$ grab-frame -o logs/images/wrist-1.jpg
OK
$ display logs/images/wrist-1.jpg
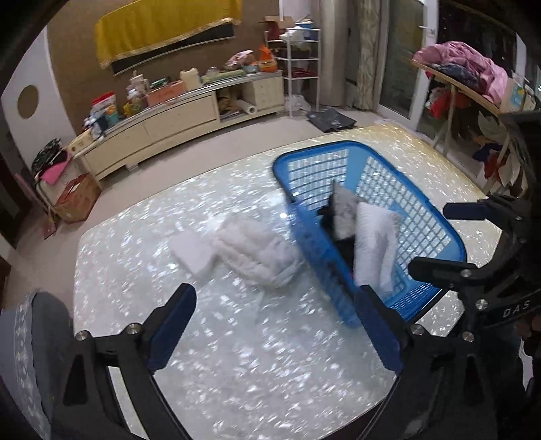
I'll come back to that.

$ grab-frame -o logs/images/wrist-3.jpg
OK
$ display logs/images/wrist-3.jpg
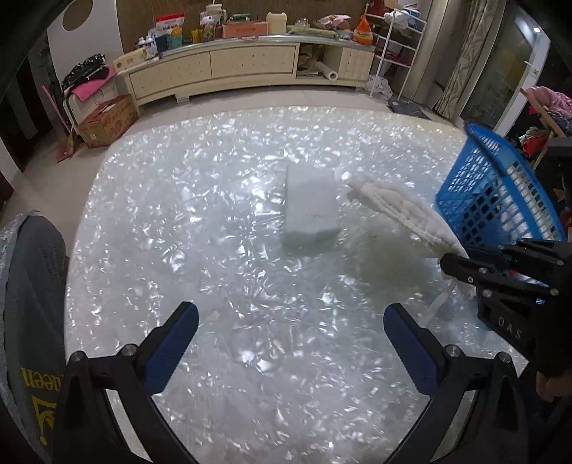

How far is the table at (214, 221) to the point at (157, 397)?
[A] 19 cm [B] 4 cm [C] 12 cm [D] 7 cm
[A]
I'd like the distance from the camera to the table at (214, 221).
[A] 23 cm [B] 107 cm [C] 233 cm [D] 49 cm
[A]
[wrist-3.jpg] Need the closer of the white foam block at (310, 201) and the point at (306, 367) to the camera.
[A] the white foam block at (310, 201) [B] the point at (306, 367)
[B]
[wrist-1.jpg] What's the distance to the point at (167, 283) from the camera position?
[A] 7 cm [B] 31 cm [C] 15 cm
[B]
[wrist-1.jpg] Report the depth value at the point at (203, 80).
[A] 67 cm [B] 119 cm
[B]
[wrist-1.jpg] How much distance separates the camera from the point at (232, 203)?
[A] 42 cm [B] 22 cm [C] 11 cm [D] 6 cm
[A]
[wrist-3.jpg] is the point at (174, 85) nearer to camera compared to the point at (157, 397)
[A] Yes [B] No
[B]
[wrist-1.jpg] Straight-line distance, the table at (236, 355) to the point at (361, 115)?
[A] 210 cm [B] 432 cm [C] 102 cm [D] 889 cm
[A]
